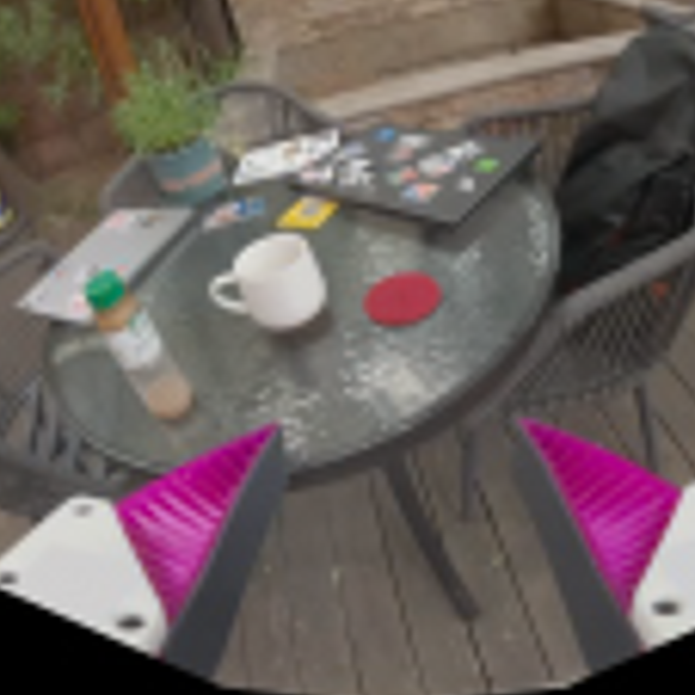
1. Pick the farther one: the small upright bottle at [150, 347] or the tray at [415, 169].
tray
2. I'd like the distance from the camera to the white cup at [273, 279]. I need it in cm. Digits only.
58.4
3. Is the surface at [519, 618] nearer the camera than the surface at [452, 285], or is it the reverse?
surface at [452, 285]
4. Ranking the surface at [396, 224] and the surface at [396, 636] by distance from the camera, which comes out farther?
surface at [396, 636]
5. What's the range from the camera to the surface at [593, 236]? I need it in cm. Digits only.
74.4
